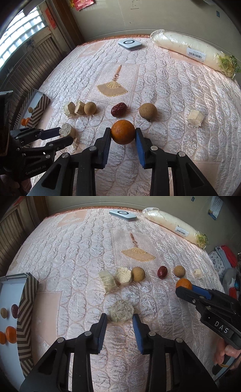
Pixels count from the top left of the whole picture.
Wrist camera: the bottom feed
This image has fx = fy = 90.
The camera is separated from the brown round fruit near 138,274 by 0.140 metres.
In camera coordinates, the wrapped white radish near 175,226 has a depth of 0.228 metres.
From the viewpoint of this photo, the red date near 162,271 is 0.156 metres away.
The distance between the lens and the point at 143,262 is 0.175 metres.
Seen from the camera, the point at 123,230 lies at a depth of 0.213 metres.
By my estimate, the point at 85,305 is 0.129 metres from the camera.
Relative to the camera, the point at 71,255 sits at a depth of 0.159 metres.
